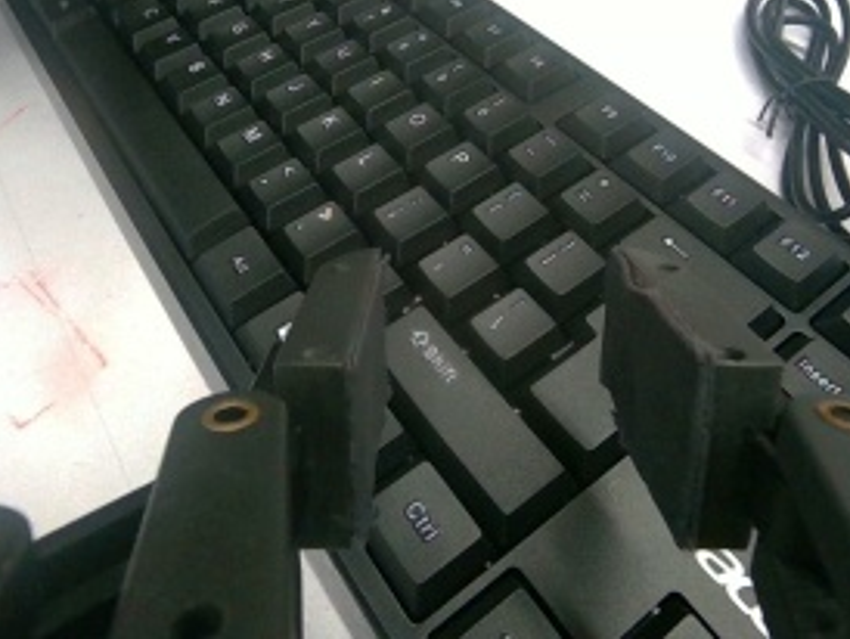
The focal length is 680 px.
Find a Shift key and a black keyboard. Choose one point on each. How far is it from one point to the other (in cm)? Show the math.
Shift key: at (497, 466), depth ≈ 12.3 cm
Black keyboard: at (324, 110), depth ≈ 18.7 cm
Difference across the image ≈ 9.0 cm
Depth difference = 18.7 - 12.3 = 6.4 cm
Distance = √(difference across the image² + depth difference²) = √(9.0² + 6.4²) = 11.0 cm
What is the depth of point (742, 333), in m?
0.076
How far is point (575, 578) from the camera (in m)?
0.114
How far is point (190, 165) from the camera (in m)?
0.176
